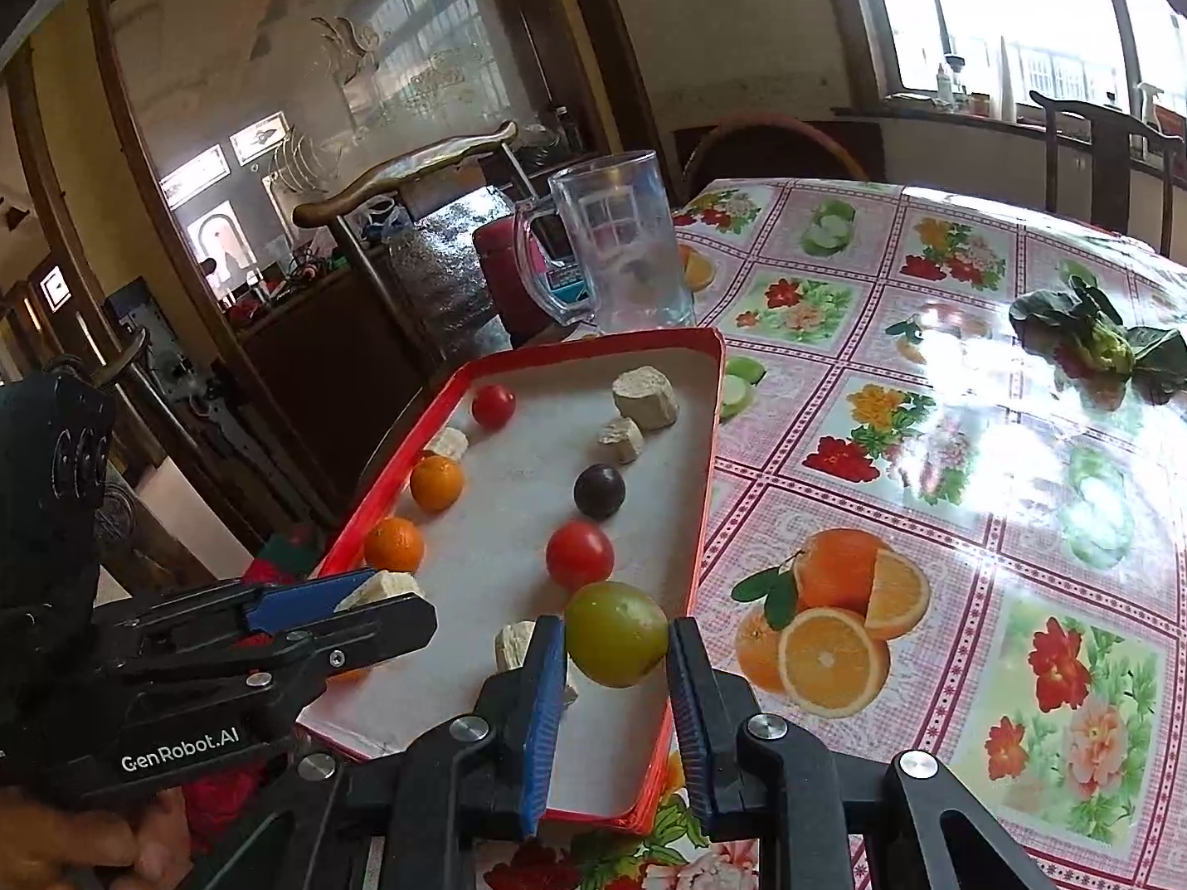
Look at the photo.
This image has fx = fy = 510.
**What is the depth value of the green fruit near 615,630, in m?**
I'd estimate 0.116 metres.

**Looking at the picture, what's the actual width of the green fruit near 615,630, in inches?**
Around 1.0 inches across.

